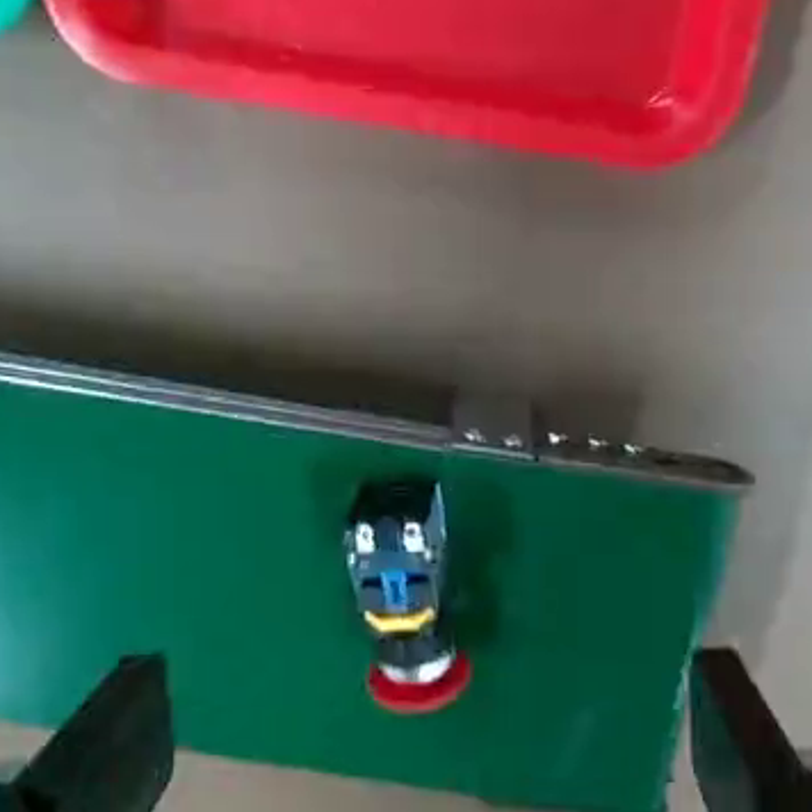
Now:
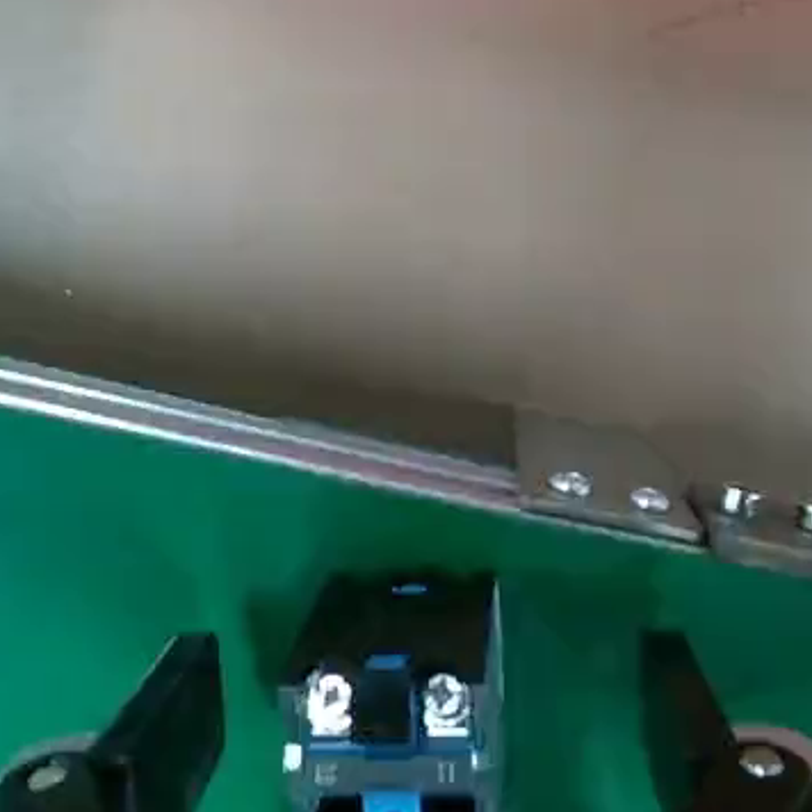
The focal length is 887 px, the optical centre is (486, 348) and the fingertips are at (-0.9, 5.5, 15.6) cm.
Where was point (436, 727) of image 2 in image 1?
[409, 544]
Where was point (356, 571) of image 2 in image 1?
[373, 480]
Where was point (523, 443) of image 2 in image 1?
[457, 410]
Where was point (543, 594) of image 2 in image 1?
[464, 489]
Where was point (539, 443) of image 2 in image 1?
[464, 410]
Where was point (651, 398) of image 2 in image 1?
[535, 376]
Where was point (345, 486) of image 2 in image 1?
[366, 442]
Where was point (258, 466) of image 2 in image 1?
[323, 435]
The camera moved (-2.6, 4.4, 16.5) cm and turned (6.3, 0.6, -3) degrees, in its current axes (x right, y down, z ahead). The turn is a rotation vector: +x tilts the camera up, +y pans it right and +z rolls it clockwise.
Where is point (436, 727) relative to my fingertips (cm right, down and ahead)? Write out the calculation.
In image 1: (409, 544)
Lens distortion: small
With the camera's turn undone = (409, 544) rotated by (-6.3, -0.6, 3) degrees = (384, 645)
Shift in y = 645 - 727 = -82 px
Pixels from centre = 645 - 348 = 297 px
Depth = (focal length * move down - pixels from centre * move ahead) / shift = (887 * 4.4 - 297 * 16.5) / (-82) = (3902.8 - 4900.5) / (-82) = -997.7 / (-82) = 12.2 cm
Right of the camera = (x - centre x) * depth / focal length = (436 - 486) * 12.2 / 887 = -0.7 cm
Down from the camera = (y - centre y) * depth / focal length = (727 - 348) * 12.2 / 887 = 5.2 cm
From the fingertips = (right, down, depth) - fingertips = (-0.7, 5.2, 12.2) - (-0.9, 5.5, 15.6) = (0.2, -0.3, -3.4) cm
Between the fingers? maybe
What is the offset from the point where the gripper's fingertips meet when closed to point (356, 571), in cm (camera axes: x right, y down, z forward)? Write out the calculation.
In image 1: (373, 480)
Lens distortion: small
With the camera's turn undone = (373, 480) rotated by (-6.3, -0.6, 3) degrees = (351, 575)
Shift in x = 351 - 356 = -5 px, too small to triangulate
Depth by eye ≈ 15.5 cm
Right of the camera = (x - centre x) * depth / focal length = (356 - 486) * 15.5 / 887 = -2.3 cm
Down from the camera = (y - centre y) * depth / focal length = (571 - 348) * 15.5 / 887 = 3.9 cm
From the fingertips = (right, down, depth) - fingertips = (-2.3, 3.9, 15.5) - (-0.9, 5.5, 15.6) = (-1.4, -1.6, -0.1) cm
Between the fingers? maybe
